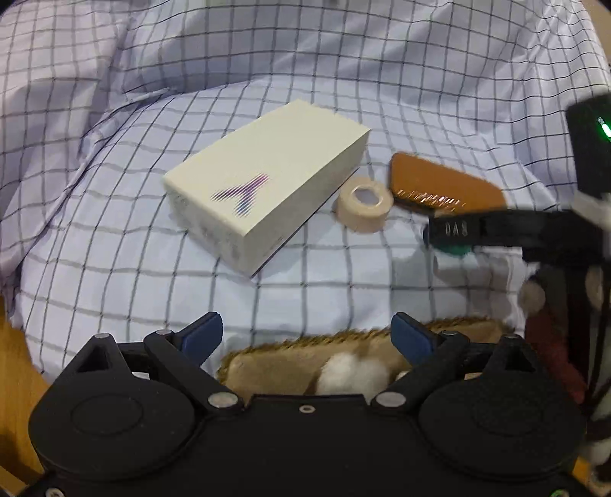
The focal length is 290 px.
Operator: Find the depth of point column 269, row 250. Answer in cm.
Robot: 21.3
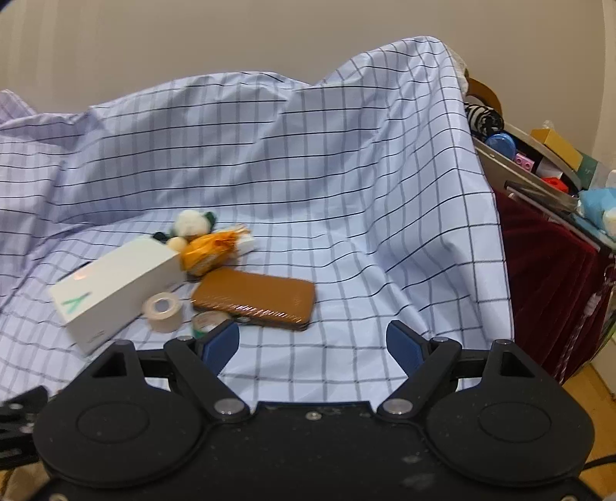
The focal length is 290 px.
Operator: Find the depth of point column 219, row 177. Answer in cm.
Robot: 50.5
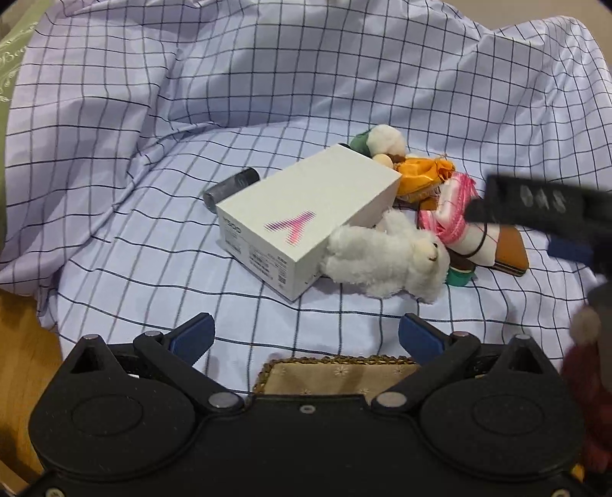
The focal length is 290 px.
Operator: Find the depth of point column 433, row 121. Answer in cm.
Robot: 41.7
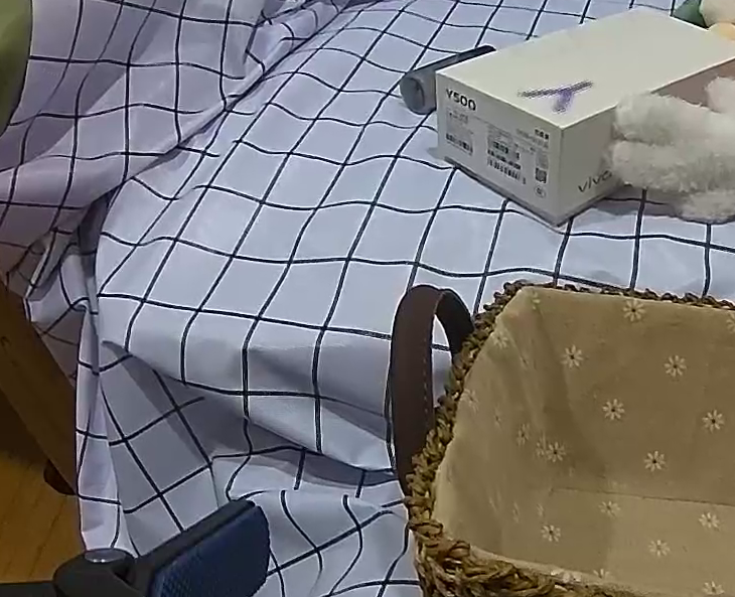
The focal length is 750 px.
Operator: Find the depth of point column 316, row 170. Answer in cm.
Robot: 42.9
